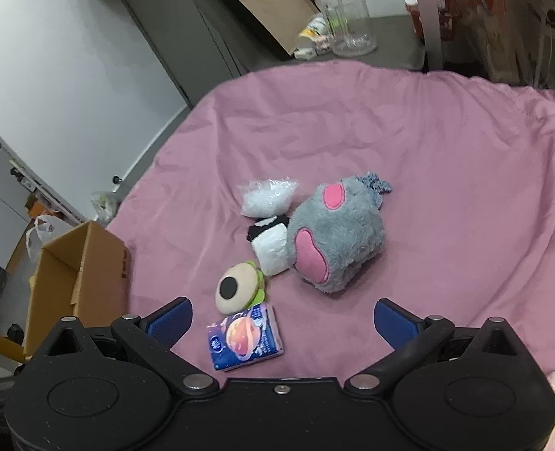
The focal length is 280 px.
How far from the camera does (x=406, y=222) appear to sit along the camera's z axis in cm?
26.6

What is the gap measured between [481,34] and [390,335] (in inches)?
31.65

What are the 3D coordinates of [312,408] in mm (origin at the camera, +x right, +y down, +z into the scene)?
(7, 37, 49)

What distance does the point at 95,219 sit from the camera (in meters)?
1.23

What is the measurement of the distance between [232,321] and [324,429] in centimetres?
22.9

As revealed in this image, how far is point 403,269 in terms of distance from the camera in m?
0.24

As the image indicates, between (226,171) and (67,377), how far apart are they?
0.39 metres

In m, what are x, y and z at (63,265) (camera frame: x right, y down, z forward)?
(-0.379, 0.068, 0.397)

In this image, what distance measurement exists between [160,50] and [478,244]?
1635mm

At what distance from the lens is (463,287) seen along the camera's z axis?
0.21 meters

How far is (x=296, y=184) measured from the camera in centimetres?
32.1

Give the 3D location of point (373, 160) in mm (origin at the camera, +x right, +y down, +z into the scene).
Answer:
(117, -81, 330)

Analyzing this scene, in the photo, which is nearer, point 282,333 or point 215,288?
point 282,333

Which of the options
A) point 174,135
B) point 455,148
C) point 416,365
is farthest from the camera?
point 174,135

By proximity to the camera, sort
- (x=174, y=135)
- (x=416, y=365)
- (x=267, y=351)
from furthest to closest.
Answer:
(x=174, y=135)
(x=267, y=351)
(x=416, y=365)

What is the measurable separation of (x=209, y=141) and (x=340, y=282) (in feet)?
1.19

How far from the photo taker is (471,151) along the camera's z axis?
274mm

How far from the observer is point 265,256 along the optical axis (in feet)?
0.90

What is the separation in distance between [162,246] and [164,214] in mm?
63

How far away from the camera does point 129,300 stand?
359 millimetres

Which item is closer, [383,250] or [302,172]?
[383,250]

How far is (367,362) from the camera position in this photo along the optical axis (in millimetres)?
206

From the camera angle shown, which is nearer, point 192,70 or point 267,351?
point 267,351
